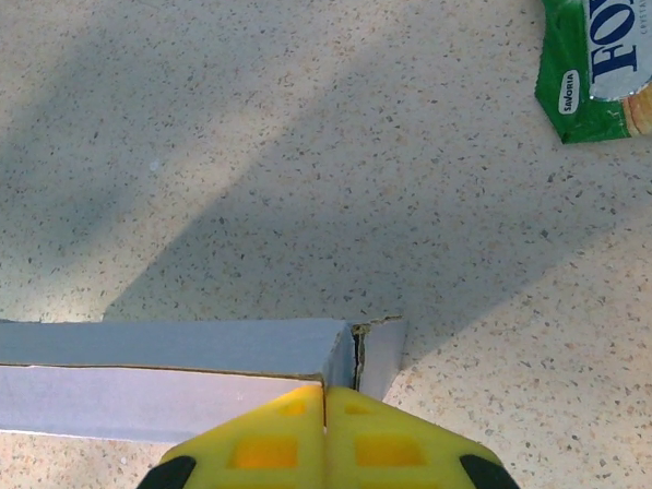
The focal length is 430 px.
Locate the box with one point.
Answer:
(153, 362)

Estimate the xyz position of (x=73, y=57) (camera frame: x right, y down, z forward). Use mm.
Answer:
(-210, -156, 353)

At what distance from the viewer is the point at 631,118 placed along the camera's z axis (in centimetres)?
21.6

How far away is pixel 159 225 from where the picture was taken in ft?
0.945

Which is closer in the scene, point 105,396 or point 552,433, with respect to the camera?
point 105,396

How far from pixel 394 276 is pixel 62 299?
22.9 cm

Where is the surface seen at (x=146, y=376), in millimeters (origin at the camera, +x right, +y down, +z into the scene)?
(-44, 32, 102)

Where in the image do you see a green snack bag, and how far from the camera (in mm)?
(608, 51), 223 mm

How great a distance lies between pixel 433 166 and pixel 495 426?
0.143m

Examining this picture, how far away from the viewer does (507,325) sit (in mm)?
219

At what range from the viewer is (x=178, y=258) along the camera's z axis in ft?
0.911

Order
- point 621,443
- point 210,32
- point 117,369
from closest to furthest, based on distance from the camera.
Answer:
1. point 117,369
2. point 621,443
3. point 210,32

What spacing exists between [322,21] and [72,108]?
0.209m

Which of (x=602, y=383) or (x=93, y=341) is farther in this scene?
(x=602, y=383)

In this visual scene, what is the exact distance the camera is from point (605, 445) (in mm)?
196

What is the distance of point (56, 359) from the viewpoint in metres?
0.114

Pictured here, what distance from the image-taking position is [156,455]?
24.6cm

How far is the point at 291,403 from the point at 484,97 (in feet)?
0.761

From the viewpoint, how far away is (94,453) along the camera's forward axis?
0.256 m
